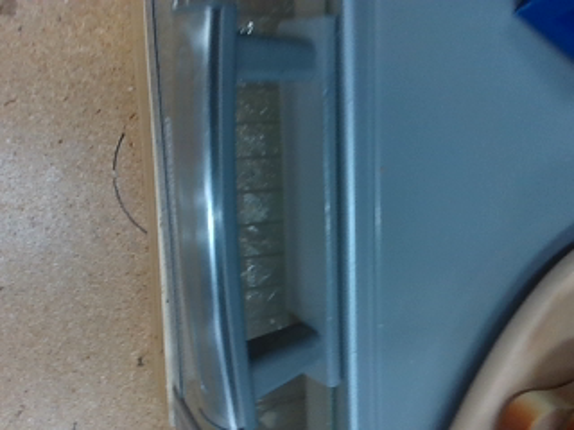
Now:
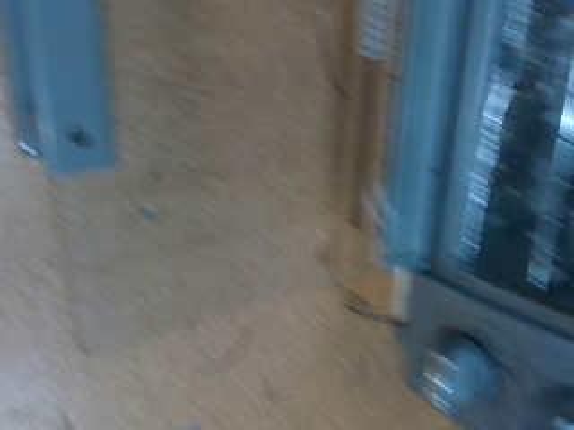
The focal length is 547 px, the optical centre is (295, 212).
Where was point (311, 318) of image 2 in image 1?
[132, 415]
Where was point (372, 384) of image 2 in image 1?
out of view
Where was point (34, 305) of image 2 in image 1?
out of view
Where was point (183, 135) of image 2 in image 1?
out of view
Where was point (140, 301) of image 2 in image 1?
out of view
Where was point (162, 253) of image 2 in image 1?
out of view
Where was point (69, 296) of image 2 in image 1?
out of view
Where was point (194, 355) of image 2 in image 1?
out of view
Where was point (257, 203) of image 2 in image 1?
[68, 318]
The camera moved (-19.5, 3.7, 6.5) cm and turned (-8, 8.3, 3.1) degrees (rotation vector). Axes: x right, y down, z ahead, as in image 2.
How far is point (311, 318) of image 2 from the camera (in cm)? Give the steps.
Match in image 1: (132, 415)
Lens distortion: small
Corrected for the turn = (132, 415) rotated by (8, -8.3, -3.1) degrees = (60, 351)
Shift in x = 60 − 311 = -251 px
Pixels from centre = 60 − 295 = -235 px
Depth = (focal length × move right − pixels from centre × move ahead) / shift = (547 × (-19.5) − (-235) × 6.5) / (-251) = (-10666.5 − (-1527.5)) / (-251) = -9139 / (-251) = 36.4 cm
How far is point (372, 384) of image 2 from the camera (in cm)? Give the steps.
Match in image 1: out of view, so can't triangulate
Depth by eye ≈ 42.1 cm
